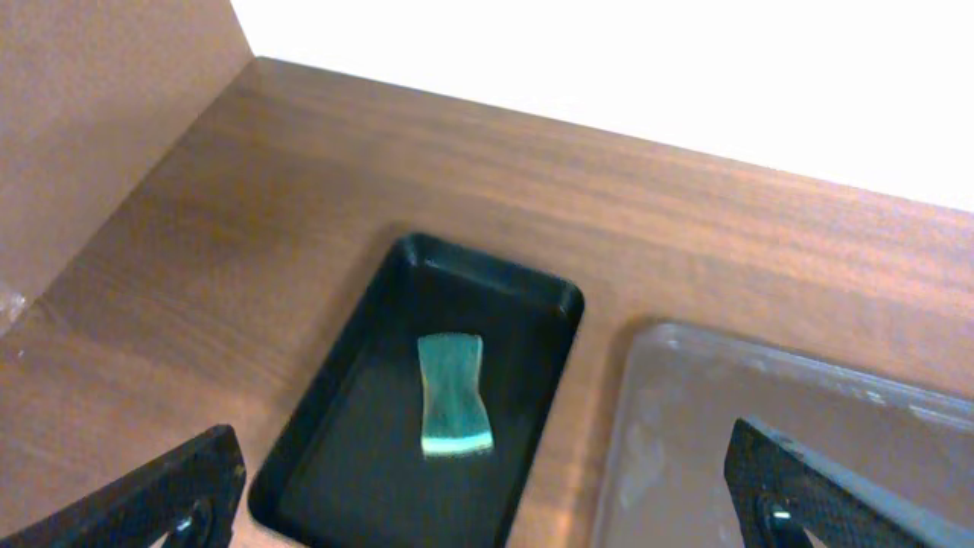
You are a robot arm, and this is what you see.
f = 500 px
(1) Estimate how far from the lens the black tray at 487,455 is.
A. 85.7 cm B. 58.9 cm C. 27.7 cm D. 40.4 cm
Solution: D. 40.4 cm
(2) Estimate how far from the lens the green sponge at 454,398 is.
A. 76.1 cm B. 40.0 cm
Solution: B. 40.0 cm
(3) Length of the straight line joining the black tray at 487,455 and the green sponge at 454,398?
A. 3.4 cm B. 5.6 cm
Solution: B. 5.6 cm
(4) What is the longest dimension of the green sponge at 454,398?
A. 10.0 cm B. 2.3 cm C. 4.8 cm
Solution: A. 10.0 cm
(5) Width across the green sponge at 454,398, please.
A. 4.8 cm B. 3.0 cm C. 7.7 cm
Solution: A. 4.8 cm
